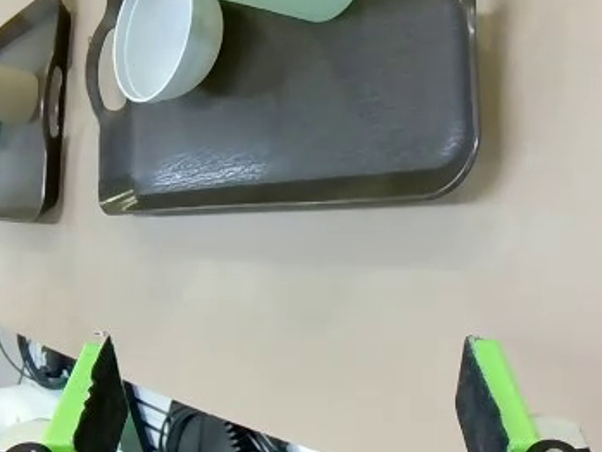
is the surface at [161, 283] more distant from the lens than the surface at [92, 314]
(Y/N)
N

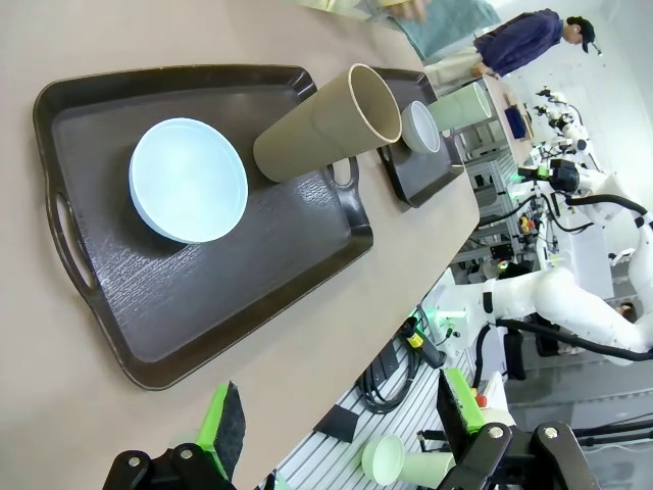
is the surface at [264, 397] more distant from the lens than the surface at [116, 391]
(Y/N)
Y

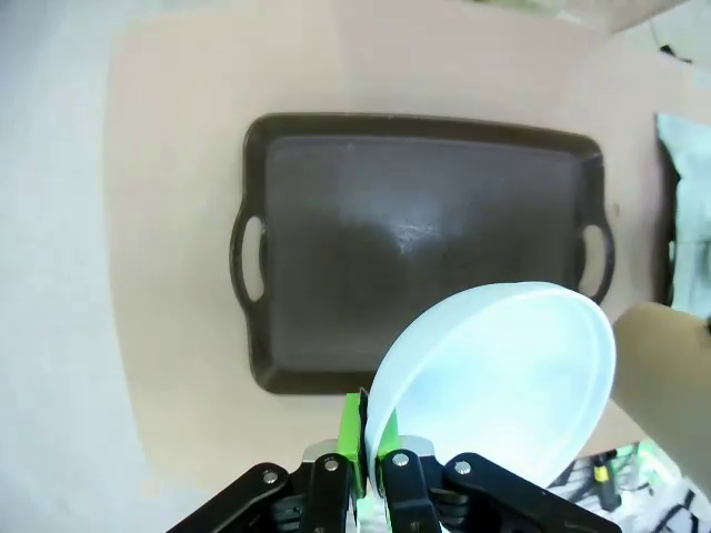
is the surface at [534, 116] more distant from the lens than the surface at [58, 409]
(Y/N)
N

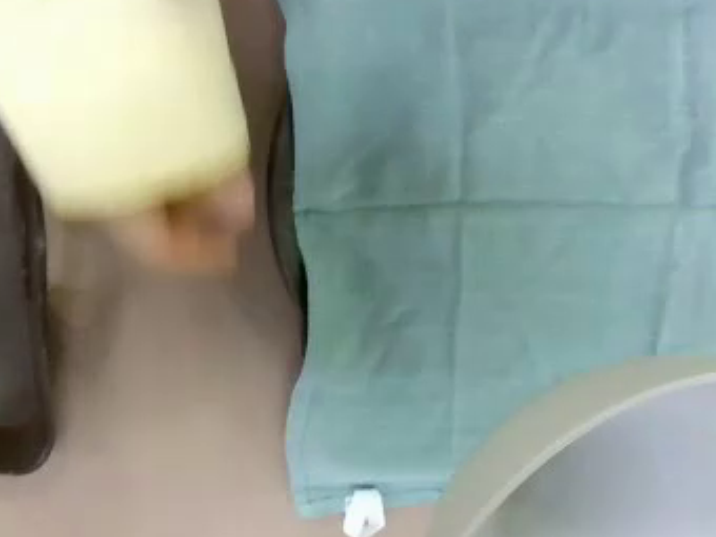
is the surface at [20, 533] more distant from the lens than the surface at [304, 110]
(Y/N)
Y

